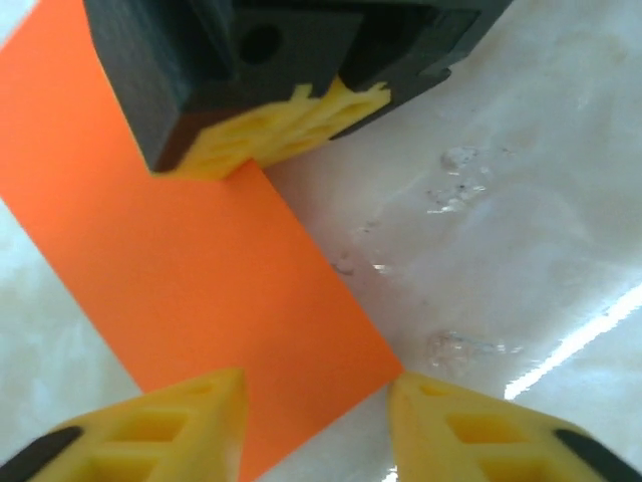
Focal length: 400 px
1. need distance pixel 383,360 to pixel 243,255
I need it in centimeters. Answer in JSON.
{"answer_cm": 5.0}
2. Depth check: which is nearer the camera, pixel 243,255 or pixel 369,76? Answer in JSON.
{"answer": "pixel 369,76"}
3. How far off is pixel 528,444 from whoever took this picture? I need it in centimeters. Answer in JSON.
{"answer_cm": 6.0}
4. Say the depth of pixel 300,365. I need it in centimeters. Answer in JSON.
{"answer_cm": 11.5}
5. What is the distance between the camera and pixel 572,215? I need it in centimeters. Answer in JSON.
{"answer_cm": 10.7}
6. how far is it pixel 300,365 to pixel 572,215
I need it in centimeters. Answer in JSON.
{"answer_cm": 8.6}
